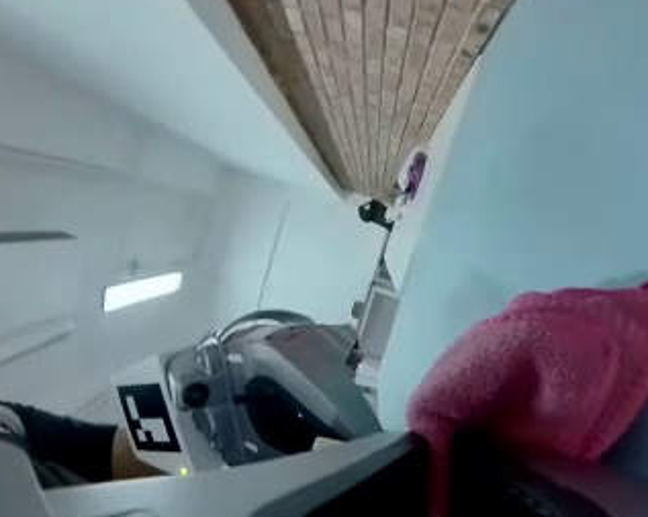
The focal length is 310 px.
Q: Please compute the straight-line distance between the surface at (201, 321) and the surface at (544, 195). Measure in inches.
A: ~181.8 in
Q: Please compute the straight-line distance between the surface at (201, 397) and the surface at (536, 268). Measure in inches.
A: ~8.5 in
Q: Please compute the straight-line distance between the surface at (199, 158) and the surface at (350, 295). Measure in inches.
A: ~94.4 in
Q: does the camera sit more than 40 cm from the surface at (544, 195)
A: no
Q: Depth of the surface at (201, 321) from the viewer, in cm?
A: ~431.6 cm
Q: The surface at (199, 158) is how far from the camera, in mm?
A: ~3687 mm
